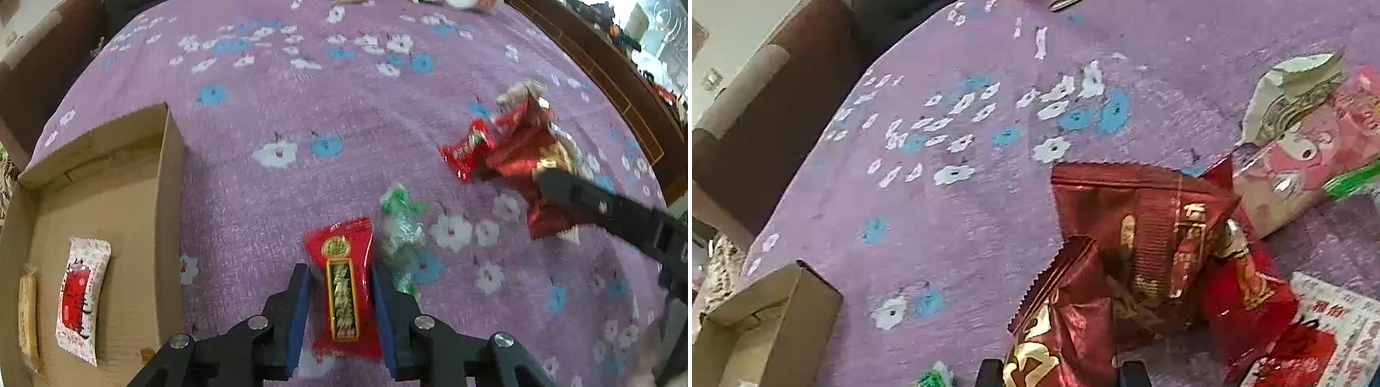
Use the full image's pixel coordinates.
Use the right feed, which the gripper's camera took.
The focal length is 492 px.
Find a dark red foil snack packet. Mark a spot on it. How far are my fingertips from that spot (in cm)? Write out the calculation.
Where the fingertips would meet: pixel (1060, 382), depth ≈ 12.9 cm
Dark red foil snack packet: pixel (1064, 375), depth ≈ 10.6 cm
Ahead = object depth - fingertip depth = 10.6 - 12.9 = -2.3 cm
Right of the fingertips ≈ 0.1 cm
Down from the fingertips ≈ -0.8 cm
Straight-line distance = sqrt(ahead^2 + right^2 + down^2) = sqrt((-2.3)^2 + 0.1^2 + (-0.8)^2) = 2.4 cm
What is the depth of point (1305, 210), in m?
0.144
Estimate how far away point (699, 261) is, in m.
2.632
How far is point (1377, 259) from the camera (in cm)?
12.7
